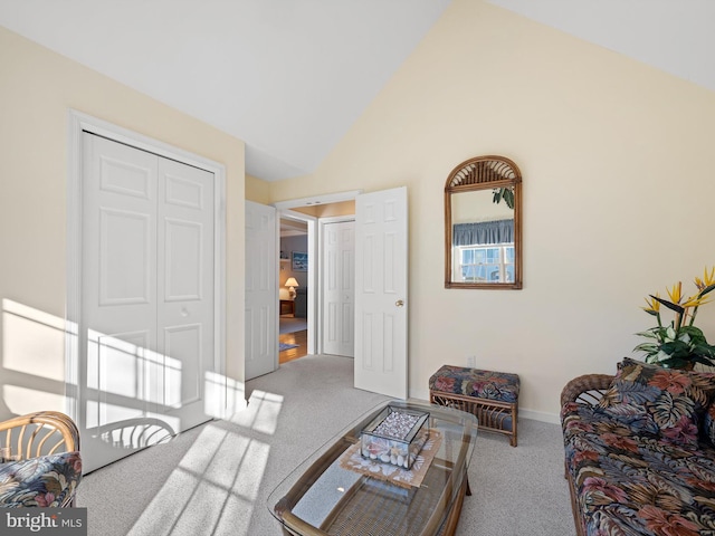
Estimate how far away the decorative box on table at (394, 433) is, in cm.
159.7
